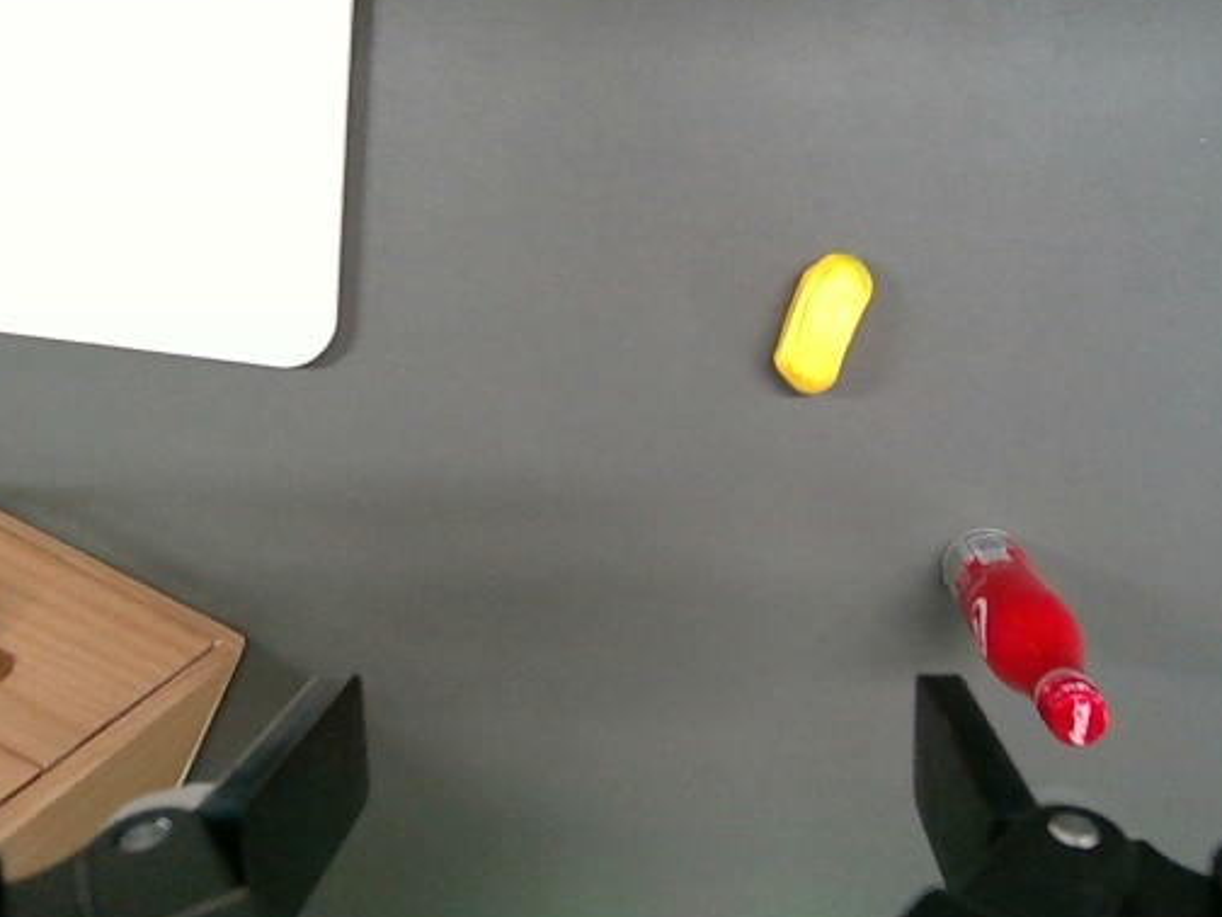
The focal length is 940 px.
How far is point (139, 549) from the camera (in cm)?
62.2
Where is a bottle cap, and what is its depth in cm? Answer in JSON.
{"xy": [1072, 704], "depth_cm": 41.2}
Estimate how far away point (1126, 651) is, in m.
0.60
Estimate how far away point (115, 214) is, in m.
0.58
